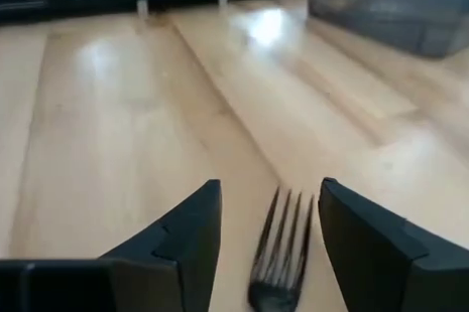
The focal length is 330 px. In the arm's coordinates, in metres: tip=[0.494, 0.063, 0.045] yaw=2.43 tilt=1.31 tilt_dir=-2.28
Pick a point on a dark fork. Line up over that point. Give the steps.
Dark fork: at (277, 274)
Going straight down, the gripper lands at: (268, 276)
Error right in the picture ≈ 0.004 m
Error up in the picture ≈ 0.001 m
Picture right, in the arm's axes = (cos(yaw), sin(yaw)) = (cos(2.43), sin(2.43)) = (-0.757, 0.653)
Picture up, in the arm's axes = (-sin(yaw), cos(yaw)) = (-0.653, -0.757)
Move = error right · picture right + error up · picture up = 0.004 · (-0.757, 0.653) + 0.001 · (-0.653, -0.757) = (-0.004, 0.002) m
Target = tip + move = (0.494, 0.063) + (-0.004, 0.002) = (0.490, 0.065) m
Length of the move = √((-0.004)² + 0.002²) = 0.004 m
Lined up already (within 0.02 m)? 0.004 < 0.02, so yes
